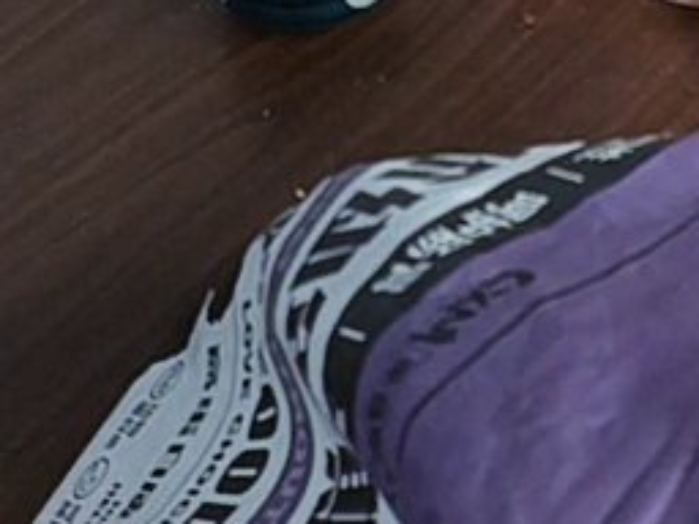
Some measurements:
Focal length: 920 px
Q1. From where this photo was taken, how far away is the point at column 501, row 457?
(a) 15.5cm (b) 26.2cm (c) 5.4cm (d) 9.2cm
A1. d

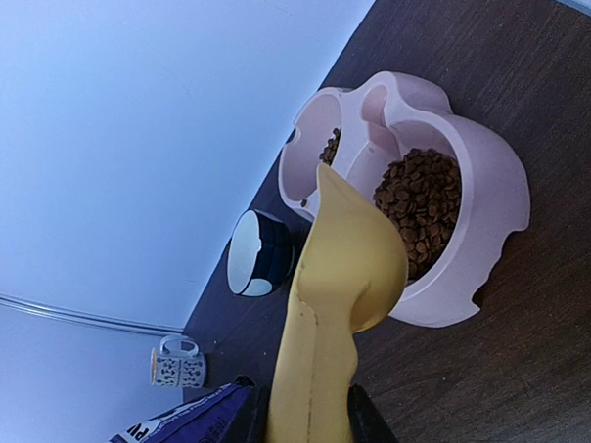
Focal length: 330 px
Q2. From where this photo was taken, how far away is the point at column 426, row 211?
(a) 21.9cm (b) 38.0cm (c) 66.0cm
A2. a

